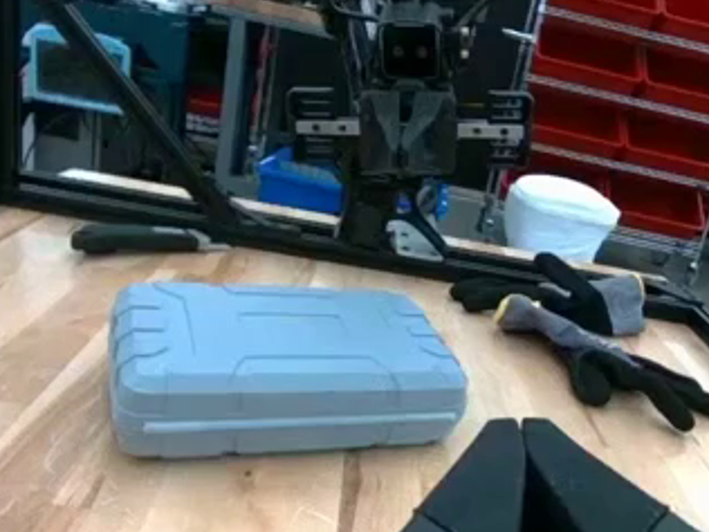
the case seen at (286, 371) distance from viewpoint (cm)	37.9
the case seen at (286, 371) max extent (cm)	18.3
